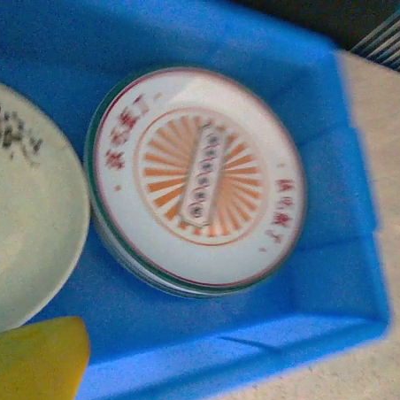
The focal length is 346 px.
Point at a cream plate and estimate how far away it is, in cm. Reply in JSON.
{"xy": [13, 230], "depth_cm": 19.5}
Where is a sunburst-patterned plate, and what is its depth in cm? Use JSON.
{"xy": [197, 177], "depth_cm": 26.3}
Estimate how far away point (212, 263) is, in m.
0.25
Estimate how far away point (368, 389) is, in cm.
35.8
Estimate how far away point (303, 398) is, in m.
0.31
